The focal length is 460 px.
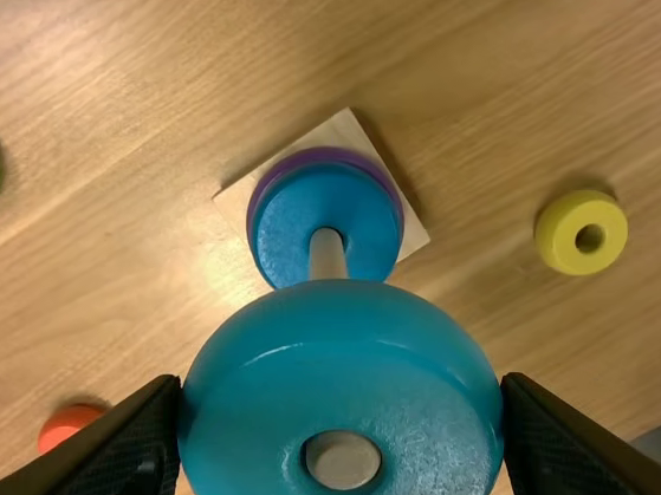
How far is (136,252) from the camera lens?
0.264 metres

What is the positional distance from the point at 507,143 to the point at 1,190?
276 millimetres

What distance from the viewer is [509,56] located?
0.238 m

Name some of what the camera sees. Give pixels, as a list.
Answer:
- peg (326, 258)

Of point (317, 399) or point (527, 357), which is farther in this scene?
point (527, 357)

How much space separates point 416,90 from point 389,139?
2.9 cm

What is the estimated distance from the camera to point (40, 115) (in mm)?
237

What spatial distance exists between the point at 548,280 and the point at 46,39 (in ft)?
0.997

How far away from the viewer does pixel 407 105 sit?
244mm

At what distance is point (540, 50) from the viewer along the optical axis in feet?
0.780

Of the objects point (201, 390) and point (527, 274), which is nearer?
point (201, 390)

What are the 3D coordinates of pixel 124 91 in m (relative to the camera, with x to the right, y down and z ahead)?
(-0.105, -0.080, 0.235)

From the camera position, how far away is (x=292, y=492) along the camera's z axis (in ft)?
0.265

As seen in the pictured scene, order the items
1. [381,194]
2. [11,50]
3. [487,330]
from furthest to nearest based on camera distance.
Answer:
1. [487,330]
2. [11,50]
3. [381,194]

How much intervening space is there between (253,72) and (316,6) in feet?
0.147

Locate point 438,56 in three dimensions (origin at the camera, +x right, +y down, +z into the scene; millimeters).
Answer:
(55, -99, 236)

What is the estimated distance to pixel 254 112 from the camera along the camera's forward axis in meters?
0.242

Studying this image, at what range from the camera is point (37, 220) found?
0.255 meters
